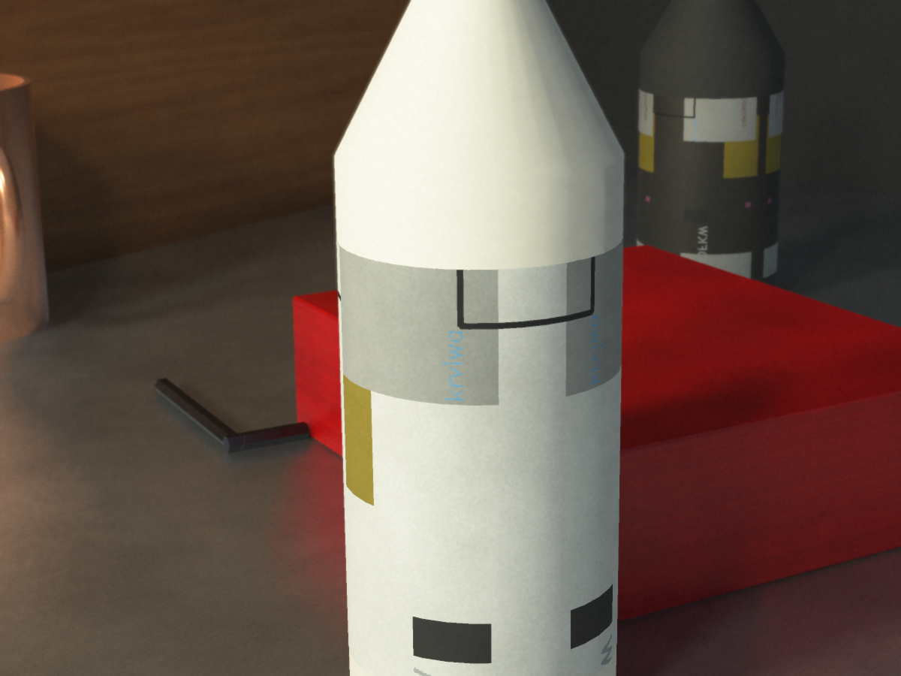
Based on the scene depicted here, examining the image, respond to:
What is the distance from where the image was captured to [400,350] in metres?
0.399

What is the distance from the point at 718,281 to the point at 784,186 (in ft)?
1.478

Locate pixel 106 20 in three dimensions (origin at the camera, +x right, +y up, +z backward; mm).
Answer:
(-177, 163, -910)

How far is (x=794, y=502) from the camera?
51.5cm

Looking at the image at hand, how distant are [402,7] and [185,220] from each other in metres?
0.212

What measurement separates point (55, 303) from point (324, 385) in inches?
10.02

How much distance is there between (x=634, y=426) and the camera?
1.634ft

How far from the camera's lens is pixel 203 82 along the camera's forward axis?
0.970 meters

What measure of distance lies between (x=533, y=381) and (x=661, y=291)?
0.252m

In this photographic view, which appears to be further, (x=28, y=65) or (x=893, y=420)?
(x=28, y=65)

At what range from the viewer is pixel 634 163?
3.837 ft

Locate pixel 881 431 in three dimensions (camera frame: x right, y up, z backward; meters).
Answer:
(0.128, -0.028, -0.525)

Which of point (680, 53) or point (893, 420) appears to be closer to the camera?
point (893, 420)

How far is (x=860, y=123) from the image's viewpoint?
1072 millimetres

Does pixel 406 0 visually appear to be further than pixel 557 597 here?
Yes

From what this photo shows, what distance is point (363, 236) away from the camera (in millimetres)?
400

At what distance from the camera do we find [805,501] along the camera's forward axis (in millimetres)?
517

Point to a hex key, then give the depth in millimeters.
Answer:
(224, 430), 638 millimeters
